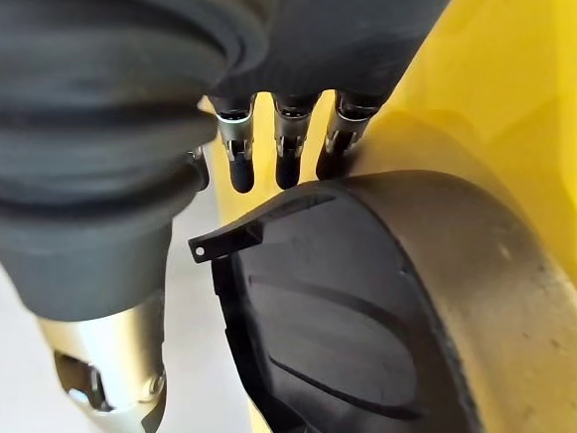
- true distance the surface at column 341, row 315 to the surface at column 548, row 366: 4.9 in
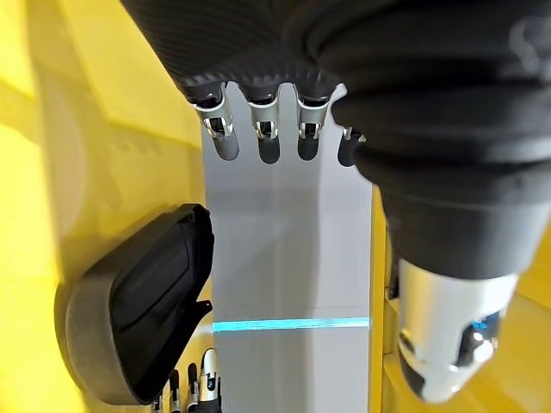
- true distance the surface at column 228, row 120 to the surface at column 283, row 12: 4.1 in
